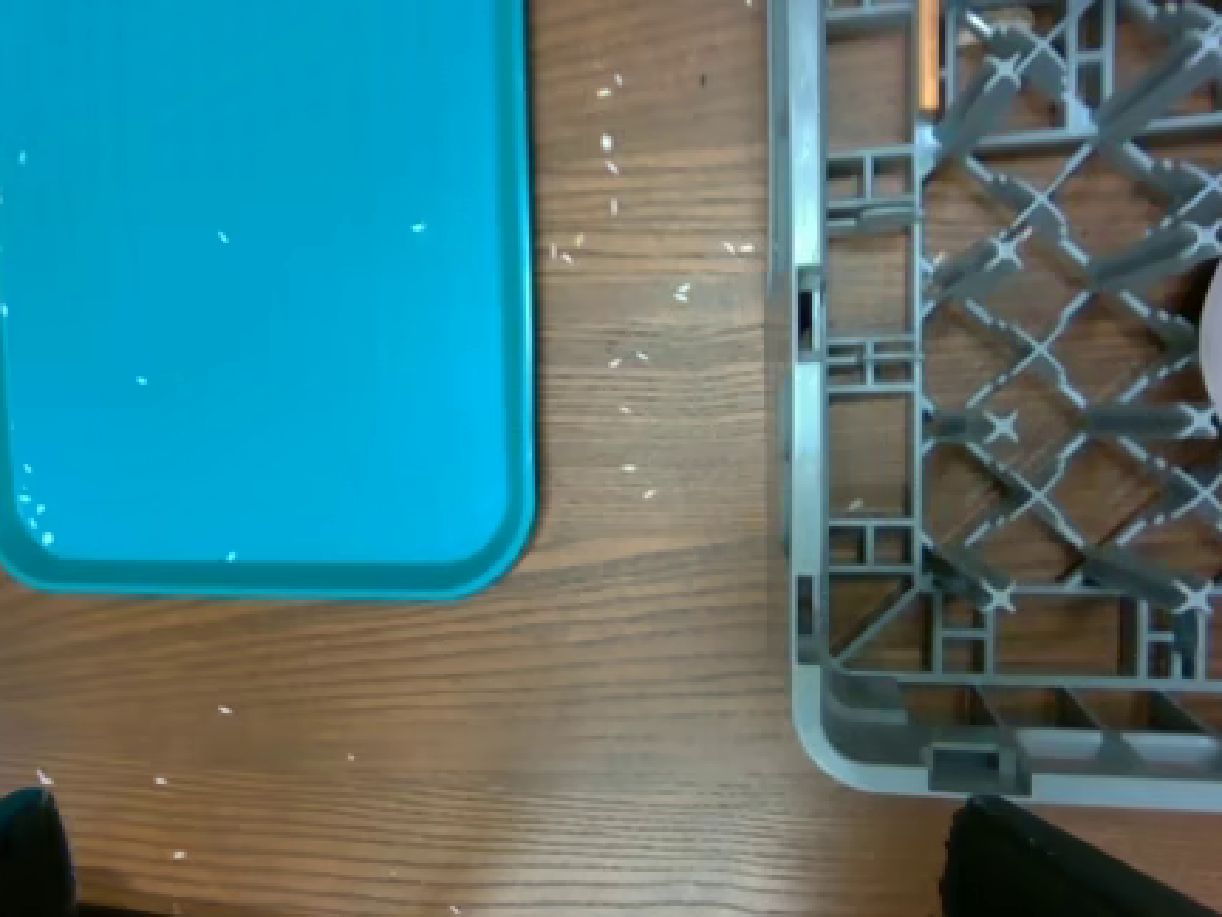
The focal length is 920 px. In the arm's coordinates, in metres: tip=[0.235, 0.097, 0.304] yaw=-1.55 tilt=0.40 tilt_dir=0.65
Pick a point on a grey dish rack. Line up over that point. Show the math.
Grey dish rack: at (1164, 663)
Going straight down, the gripper lands at: (681, 512)
Error right in the image ≈ 0.182 m
Error up in the image ≈ -0.049 m
Image right, in the arm's axes = (cos(yaw), sin(yaw)) = (cos(-1.55), sin(-1.55)) = (0.021, -1.000)
Image up, in the arm's axes = (-sin(yaw), cos(yaw)) = (1.000, 0.021)
Move = error right · image right + error up · image up = 0.182 · (0.021, -1.000) + (-0.049) · (1.000, 0.021) = (-0.045, -0.183) m
Target = tip + move = (0.235, 0.097) + (-0.045, -0.183) = (0.190, -0.086) m
Length of the move = √((-0.045)² + (-0.183)²) = 0.188 m
Lined up before moving (within 0.02 m)? 0.188 ≥ 0.02, so no
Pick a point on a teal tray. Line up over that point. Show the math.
Teal tray: at (239, 165)
Going straight down, the gripper lands at: (681, 512)
Error right in the image ≈ -0.212 m
Error up in the image ≈ 0.156 m
Image right, in the arm's axes = (cos(yaw), sin(yaw)) = (cos(-1.55), sin(-1.55)) = (0.021, -1.000)
Image up, in the arm's axes = (-sin(yaw), cos(yaw)) = (1.000, 0.021)
Move = error right · image right + error up · image up = -0.212 · (0.021, -1.000) + 0.156 · (1.000, 0.021) = (0.152, 0.215) m
Target = tip + move = (0.235, 0.097) + (0.152, 0.215) = (0.387, 0.312) m
Length of the move = √(0.152² + 0.215²) = 0.263 m
Lined up before moving (within 0.02 m)? 0.263 ≥ 0.02, so no
